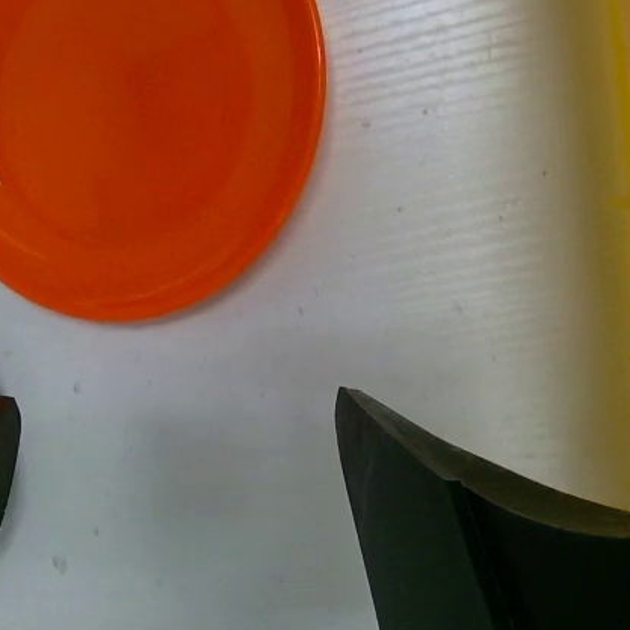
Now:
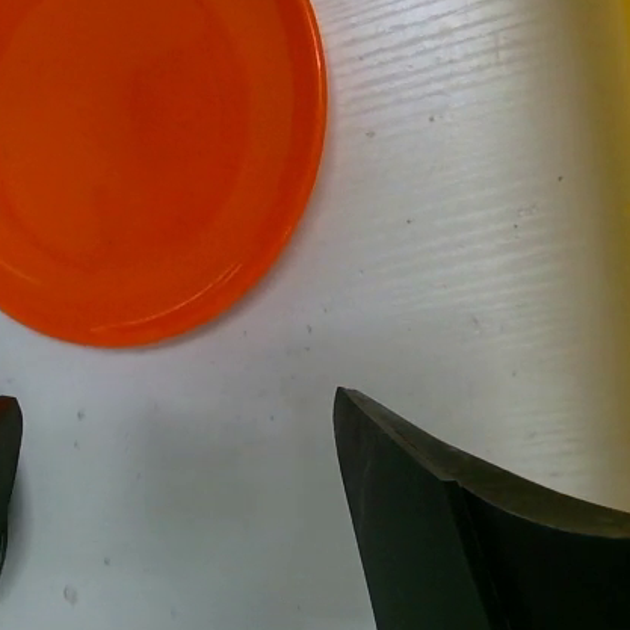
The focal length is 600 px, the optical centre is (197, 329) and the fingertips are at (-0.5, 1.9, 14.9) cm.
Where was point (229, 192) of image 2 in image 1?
[229, 174]
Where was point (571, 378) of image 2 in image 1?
[549, 367]
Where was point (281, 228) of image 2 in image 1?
[277, 211]
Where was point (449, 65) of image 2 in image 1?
[443, 61]
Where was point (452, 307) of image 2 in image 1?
[438, 294]
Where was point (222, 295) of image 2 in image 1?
[219, 274]
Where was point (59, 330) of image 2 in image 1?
[60, 304]
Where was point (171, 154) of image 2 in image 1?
[174, 136]
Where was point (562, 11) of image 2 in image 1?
[553, 13]
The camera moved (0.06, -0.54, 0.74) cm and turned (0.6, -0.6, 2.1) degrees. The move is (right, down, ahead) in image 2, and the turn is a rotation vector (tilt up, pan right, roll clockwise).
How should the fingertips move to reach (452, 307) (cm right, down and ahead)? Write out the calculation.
In image 1: (438, 294)
Lens distortion: small
Without the rotation = (438, 294) rotated by (-0.6, 0.6, -2.1) degrees = (444, 291)
Parallax in y = 291 − 307 = -16 px
Pixels from centre = 291 − 329 = -38 px
Depth = (focal length × move down − pixels from centre × move ahead) ÷ parallax = (600 × (-0.54) − (-38) × 0.74) ÷ (-16) = (-324 − (-28.12)) ÷ (-16) = -295.88 ÷ (-16) = 18.5 cm
Right of the camera = (x − centre x) × depth ÷ focal length = (452 − 197) × 18.5 ÷ 600 = 7.9 cm
Down from the camera = (y − centre y) × depth ÷ focal length = (307 − 329) × 18.5 ÷ 600 = -0.7 cm
Offset = (right, down, depth) − fingertips = (7.9, -0.7, 18.5) − (-0.5, 1.9, 14.9) = (8.4, -2.6, 3.6) cm
Between the fingers? no
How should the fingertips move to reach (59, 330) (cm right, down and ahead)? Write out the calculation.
In image 1: (60, 304)
Lens distortion: small
Without the rotation = (60, 304) rotated by (-0.6, 0.6, -2.1) degrees = (66, 315)
Parallax in y = 315 − 330 = -15 px
Pixels from centre = 315 − 329 = -14 px
Depth = (focal length × move down − pixels from centre × move ahead) ÷ parallax = (600 × (-0.54) − (-14) × 0.74) ÷ (-15) = (-324 − (-10.36)) ÷ (-15) = -313.64 ÷ (-15) = 20.9 cm
Right of the camera = (x − centre x) × depth ÷ focal length = (59 − 197) × 20.9 ÷ 600 = -4.8 cm
Down from the camera = (y − centre y) × depth ÷ focal length = (330 − 329) × 20.9 ÷ 600 = 0.0 cm
Offset = (right, down, depth) − fingertips = (-4.8, 0.0, 20.9) − (-0.5, 1.9, 14.9) = (-4.3, -1.9, 6.0) cm
Between the fingers? no
